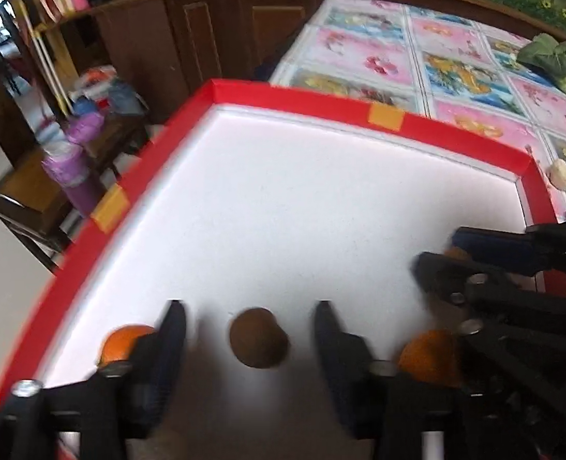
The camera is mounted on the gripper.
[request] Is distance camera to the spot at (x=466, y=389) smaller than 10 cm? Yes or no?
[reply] Yes
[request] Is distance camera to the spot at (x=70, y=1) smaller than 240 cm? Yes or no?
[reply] Yes
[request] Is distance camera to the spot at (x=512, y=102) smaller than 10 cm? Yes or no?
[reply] No
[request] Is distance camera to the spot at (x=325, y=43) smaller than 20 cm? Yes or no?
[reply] No
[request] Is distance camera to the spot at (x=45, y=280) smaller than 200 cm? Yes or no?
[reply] Yes
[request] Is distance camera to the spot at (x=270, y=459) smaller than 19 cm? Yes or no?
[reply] Yes
